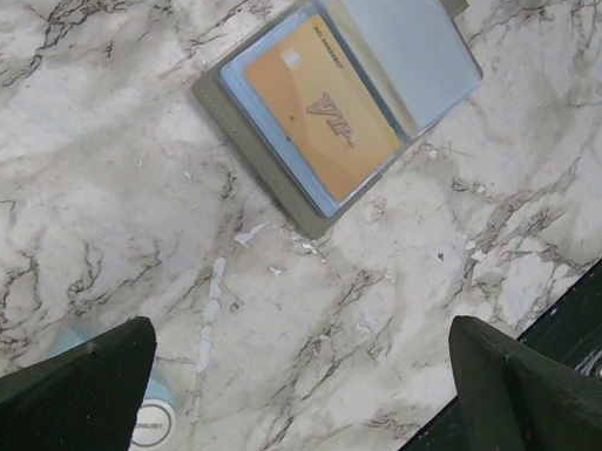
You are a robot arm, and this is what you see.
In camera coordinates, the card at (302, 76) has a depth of 265 mm.
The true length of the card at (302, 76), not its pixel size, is 84 mm.
